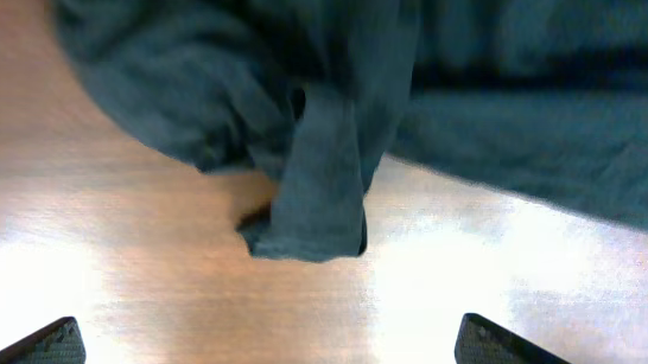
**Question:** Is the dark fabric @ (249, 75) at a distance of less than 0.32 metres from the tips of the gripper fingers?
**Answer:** yes

